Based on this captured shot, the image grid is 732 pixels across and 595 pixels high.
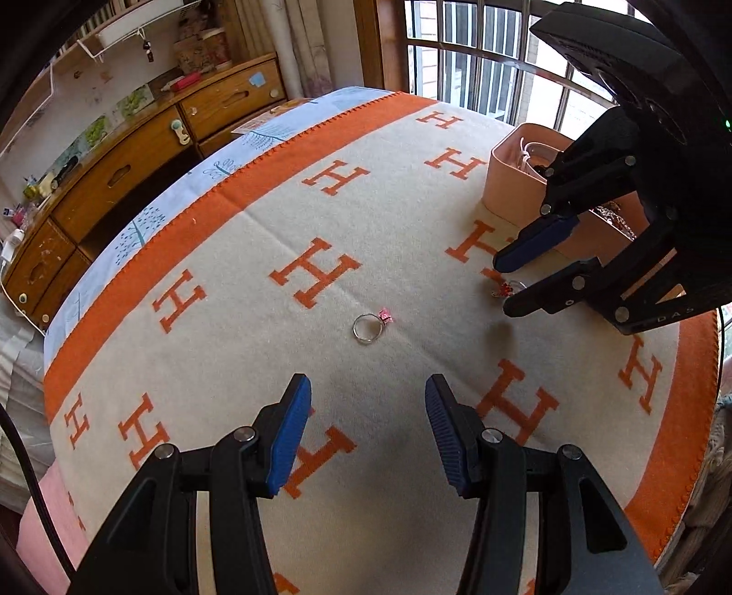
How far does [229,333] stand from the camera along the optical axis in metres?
0.167

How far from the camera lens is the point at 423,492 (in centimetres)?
11.4

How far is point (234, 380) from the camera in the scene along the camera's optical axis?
0.151 metres

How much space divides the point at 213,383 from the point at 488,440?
0.152 m

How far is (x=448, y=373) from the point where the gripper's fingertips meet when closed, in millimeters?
46

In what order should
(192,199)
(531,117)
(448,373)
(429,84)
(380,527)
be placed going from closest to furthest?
(380,527) < (448,373) < (192,199) < (429,84) < (531,117)

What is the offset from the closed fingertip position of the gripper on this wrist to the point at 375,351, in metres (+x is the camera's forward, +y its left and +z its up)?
(0.022, -0.006, 0.013)

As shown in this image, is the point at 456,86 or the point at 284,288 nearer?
the point at 284,288

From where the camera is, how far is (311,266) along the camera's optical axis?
18.5 cm

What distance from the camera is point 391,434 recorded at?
130 millimetres

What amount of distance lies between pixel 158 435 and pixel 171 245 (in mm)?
175

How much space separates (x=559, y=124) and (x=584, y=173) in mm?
578

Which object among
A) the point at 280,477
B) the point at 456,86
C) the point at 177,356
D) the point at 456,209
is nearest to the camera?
the point at 280,477

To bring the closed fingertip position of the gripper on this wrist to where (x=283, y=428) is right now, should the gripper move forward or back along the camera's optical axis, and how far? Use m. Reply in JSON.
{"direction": "back", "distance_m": 0.047}

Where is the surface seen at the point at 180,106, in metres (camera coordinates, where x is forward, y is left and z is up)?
(0.502, 0.518, 0.573)

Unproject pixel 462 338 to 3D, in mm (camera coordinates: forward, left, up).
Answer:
(150, -55, -16)

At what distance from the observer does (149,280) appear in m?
0.202

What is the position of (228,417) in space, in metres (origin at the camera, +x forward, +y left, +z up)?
(0.141, 0.078, -0.061)

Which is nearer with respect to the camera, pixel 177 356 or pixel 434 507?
pixel 434 507

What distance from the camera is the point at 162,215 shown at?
25.4 centimetres

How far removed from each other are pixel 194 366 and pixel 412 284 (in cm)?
15.1

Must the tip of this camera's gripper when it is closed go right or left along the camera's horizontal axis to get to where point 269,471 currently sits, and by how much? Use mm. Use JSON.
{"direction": "left", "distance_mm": 26}

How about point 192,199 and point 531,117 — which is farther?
point 531,117

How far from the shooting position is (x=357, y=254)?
0.610 feet

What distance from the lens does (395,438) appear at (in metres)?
0.129

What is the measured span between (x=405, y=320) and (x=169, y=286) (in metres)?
0.192

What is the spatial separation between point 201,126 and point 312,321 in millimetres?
830
